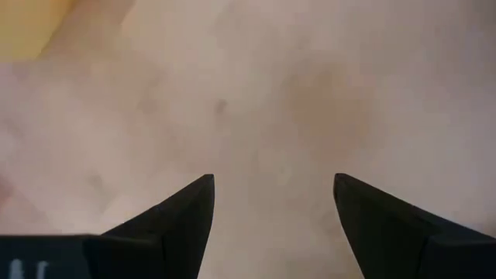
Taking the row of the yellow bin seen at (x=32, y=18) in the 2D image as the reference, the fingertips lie below it.
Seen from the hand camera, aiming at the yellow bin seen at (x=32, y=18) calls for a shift up.
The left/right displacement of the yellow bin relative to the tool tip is 147 mm left.
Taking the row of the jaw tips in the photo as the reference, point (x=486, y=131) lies above it.
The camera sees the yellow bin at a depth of 156 mm.
